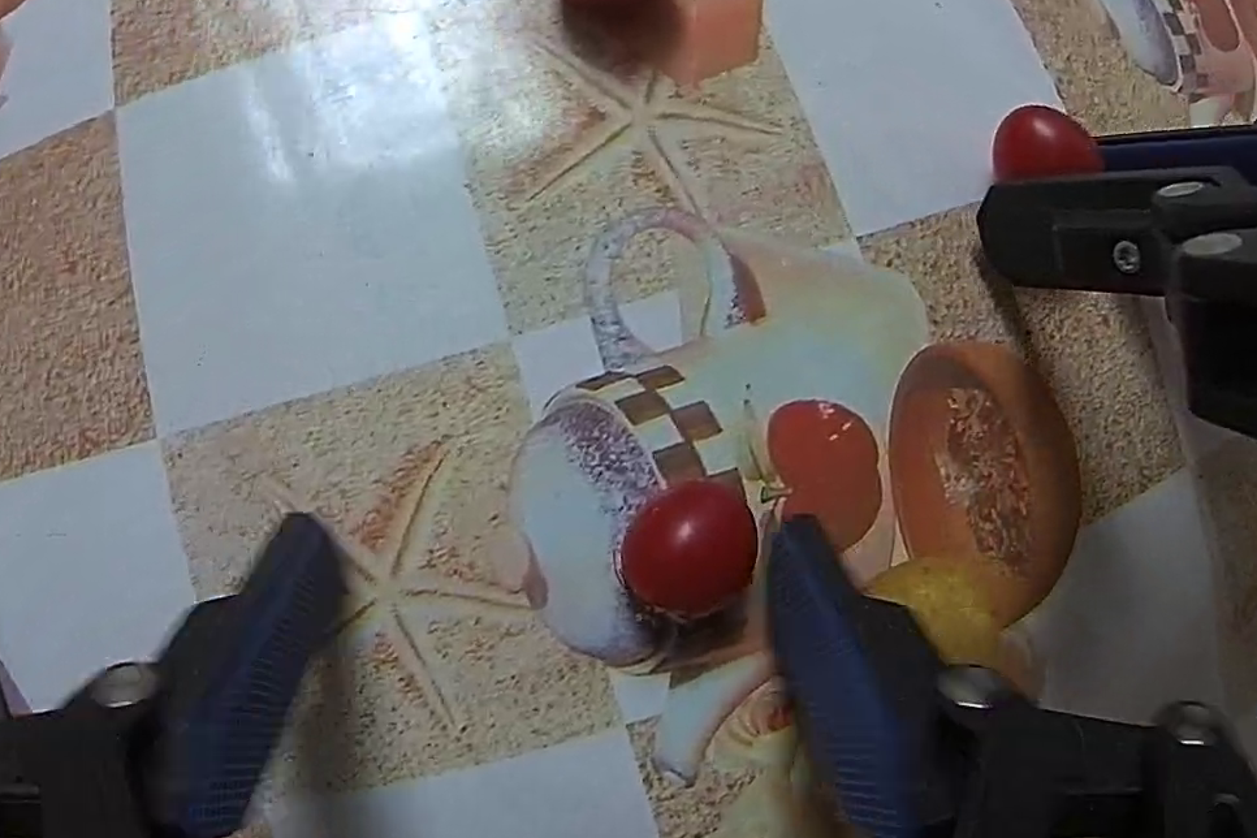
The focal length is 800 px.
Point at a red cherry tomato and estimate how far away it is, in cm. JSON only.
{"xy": [690, 547], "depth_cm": 10.9}
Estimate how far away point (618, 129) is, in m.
0.139
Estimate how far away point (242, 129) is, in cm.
13.8
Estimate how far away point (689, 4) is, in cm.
14.5
